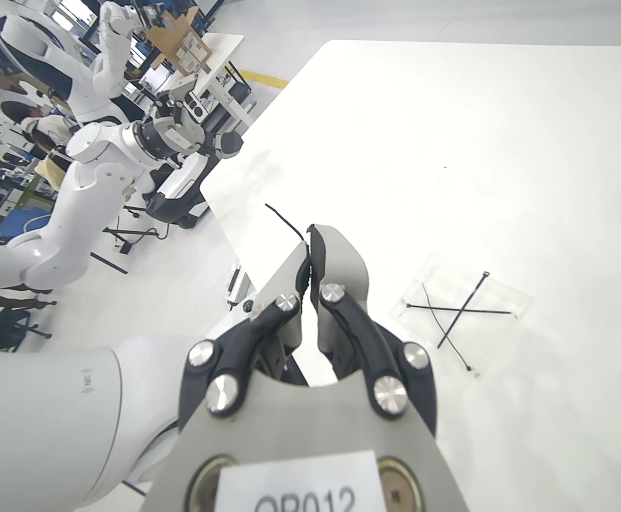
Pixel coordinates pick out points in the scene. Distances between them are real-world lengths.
How far is the spot at pixel (514, 202) to the spot at pixel (150, 286)? Tell me briefly. 249.6 cm
From the camera, how far is the spot at pixel (511, 53)? Tell me briefly. 33.9 cm, roughly.
Is the spot at pixel (281, 304) less than 4 cm away from where the picture was taken? Write 1 for yes and 0 for no. 0
Need depth of the spot at pixel (150, 286) from the camera. Answer in a sentence. It's roughly 199.0 cm from the lens.
Say the depth of the spot at pixel (204, 52). Tell me briefly. Roughly 137.6 cm.
Tell me if the spot at pixel (414, 337) is nearer to the camera than 40 cm. Write 1 for yes and 0 for no. 1
